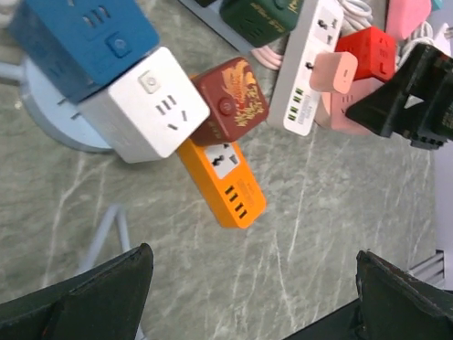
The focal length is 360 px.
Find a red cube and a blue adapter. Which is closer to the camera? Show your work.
Red cube: at (371, 45), depth ≈ 42.8 cm
Blue adapter: at (84, 38), depth ≈ 21.2 cm
Depths: 21.2 < 42.8
Answer: blue adapter
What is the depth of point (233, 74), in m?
0.289
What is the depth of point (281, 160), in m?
0.463
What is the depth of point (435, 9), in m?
0.724
